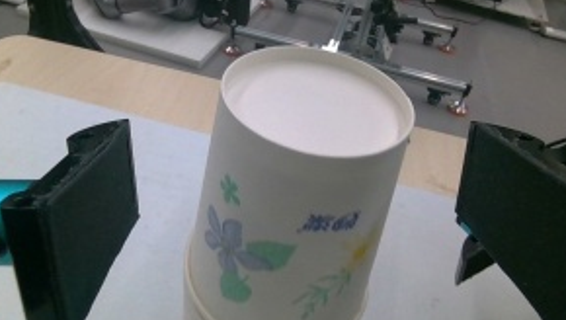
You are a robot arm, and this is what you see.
Between point (375, 59) and point (219, 176), which is at greater depth? Format: JSON
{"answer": "point (375, 59)"}
Between point (108, 307) and point (436, 182), which is at greater depth? Format: JSON
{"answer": "point (436, 182)"}
Between point (543, 211) and point (488, 4), which is at greater depth? Format: JSON
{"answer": "point (488, 4)"}
how far away is point (86, 285) from the camera in this shot
(Unit: cm) Format: JSON
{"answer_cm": 7.8}
Work out how far point (488, 4) is from point (543, 211). (Unit: cm) Format: JSON
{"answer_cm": 279.1}
what is distance between point (375, 59) and point (219, 176)
(Unit: cm) Format: JSON
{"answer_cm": 170.3}
